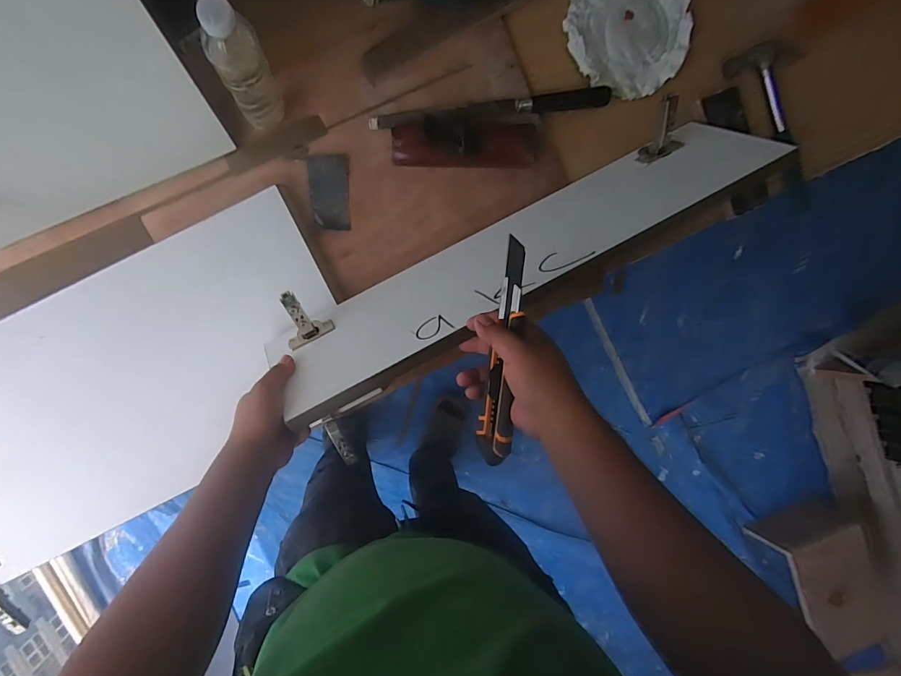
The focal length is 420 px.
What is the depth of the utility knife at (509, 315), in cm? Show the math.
Opposite edges: (509, 235), (493, 465)
Physical span parallel to the image plane ≈ 23.3 cm
Span in pixels = sqrt((509 - 493)^2 + (465 - 235)^2) = 231 px
Depth = focal length * physical span / span in pixels = 420 * 23.3 / 231 = 42.4 cm
